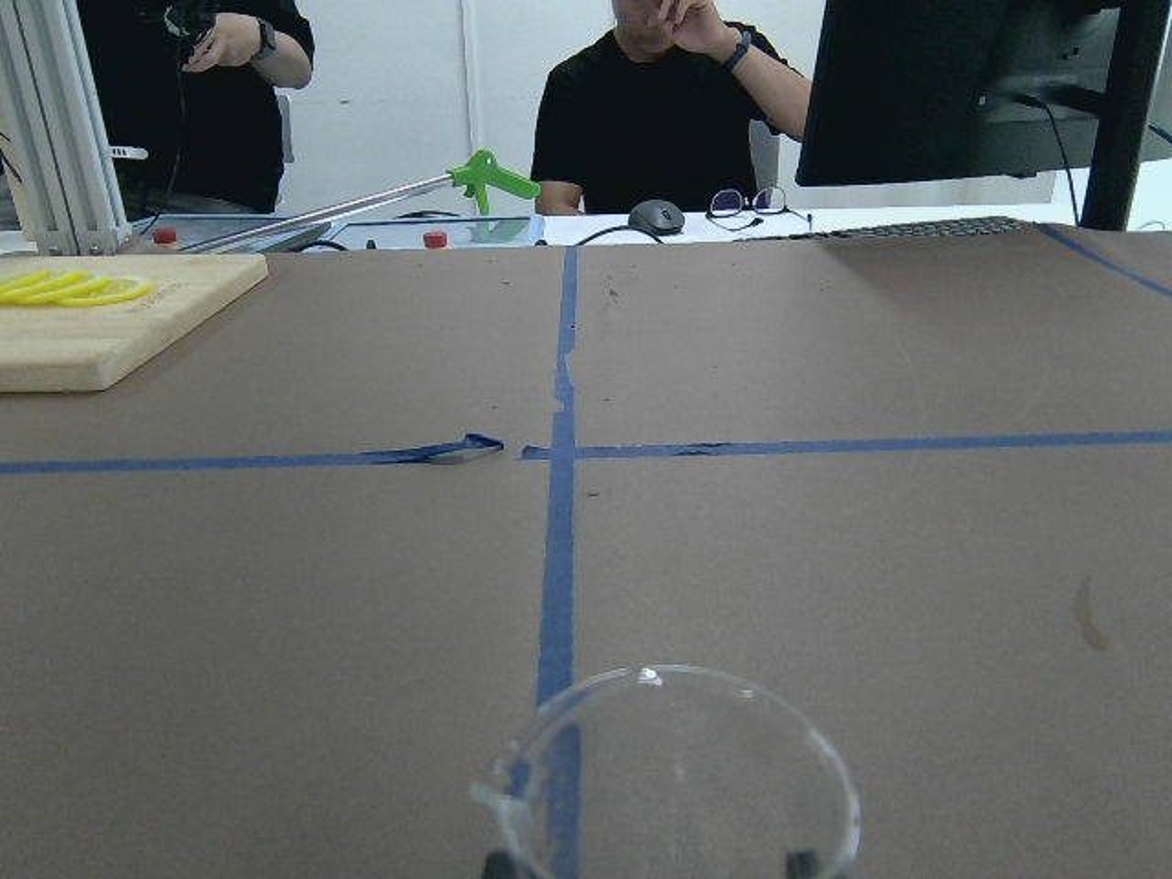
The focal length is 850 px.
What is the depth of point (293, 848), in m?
0.189
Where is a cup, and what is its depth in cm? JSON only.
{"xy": [656, 770], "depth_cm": 20.6}
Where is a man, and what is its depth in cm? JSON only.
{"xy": [645, 114], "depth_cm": 162.0}
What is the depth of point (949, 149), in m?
0.792
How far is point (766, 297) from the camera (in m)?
0.576
